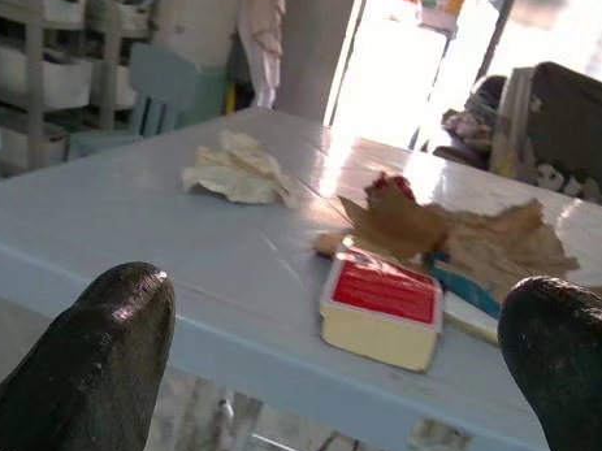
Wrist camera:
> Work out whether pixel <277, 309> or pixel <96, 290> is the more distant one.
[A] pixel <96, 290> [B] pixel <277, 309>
[B]
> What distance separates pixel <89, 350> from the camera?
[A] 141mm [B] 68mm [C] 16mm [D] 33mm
[B]
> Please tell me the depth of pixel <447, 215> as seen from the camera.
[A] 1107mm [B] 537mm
[B]
